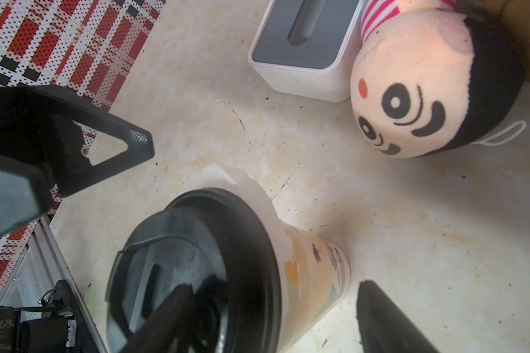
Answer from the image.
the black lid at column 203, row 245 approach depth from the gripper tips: 13 mm.
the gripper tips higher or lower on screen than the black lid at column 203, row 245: Lower.
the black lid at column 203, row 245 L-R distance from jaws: Left: 28 mm.
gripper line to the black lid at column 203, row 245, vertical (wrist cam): Up: 15 mm.
